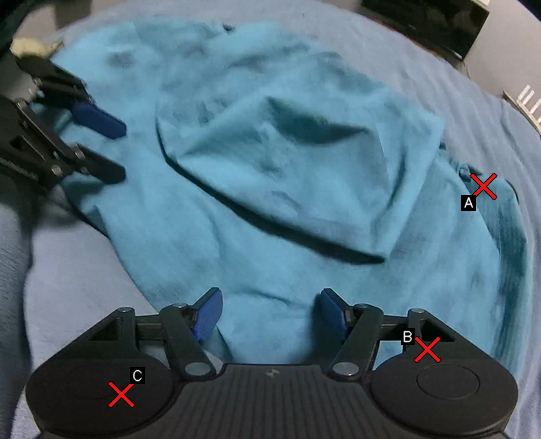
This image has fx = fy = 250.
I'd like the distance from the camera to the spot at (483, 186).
Approximately 25.8 centimetres
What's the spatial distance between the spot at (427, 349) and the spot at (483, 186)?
Approximately 32.9 centimetres
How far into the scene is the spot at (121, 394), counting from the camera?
Approximately 4.3 centimetres
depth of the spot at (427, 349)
Approximately 6.1 centimetres
